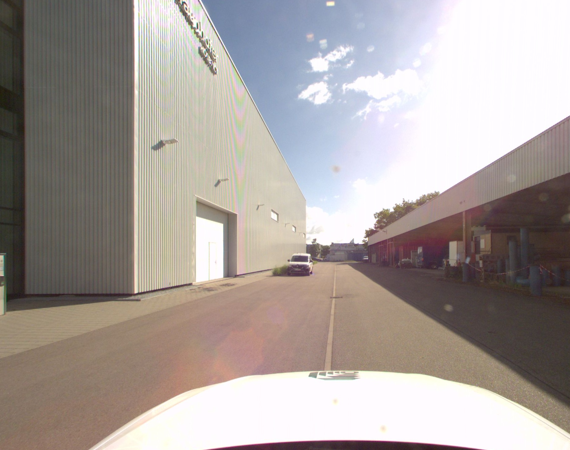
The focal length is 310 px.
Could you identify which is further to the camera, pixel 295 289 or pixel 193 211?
pixel 193 211

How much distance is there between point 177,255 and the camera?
46.5 ft

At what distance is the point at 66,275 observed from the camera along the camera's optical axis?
11708 mm

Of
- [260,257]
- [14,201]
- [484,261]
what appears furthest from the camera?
[260,257]

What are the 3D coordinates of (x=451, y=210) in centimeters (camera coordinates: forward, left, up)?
(1821, -1060, 92)

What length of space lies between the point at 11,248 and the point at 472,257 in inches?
800

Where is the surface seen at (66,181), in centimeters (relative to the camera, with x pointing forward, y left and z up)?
(1202, 736, 138)

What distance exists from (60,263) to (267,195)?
21328mm

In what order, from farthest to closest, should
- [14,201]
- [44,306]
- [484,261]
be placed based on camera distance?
[484,261] → [14,201] → [44,306]

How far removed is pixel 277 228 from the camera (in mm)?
36835

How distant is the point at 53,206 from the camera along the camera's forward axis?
12022 mm

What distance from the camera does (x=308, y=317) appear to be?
303 inches

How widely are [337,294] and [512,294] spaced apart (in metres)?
6.45

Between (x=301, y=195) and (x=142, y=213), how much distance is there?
5074cm

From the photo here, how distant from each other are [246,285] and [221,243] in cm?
566

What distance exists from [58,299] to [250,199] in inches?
630

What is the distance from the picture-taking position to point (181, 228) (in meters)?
14.7

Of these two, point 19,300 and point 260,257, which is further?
point 260,257

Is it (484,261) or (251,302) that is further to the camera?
(484,261)

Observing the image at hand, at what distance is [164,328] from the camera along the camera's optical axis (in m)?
6.66

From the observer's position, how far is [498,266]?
14150mm

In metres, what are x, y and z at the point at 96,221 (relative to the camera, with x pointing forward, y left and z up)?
(11.69, 6.32, 0.05)

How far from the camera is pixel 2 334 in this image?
6.40m
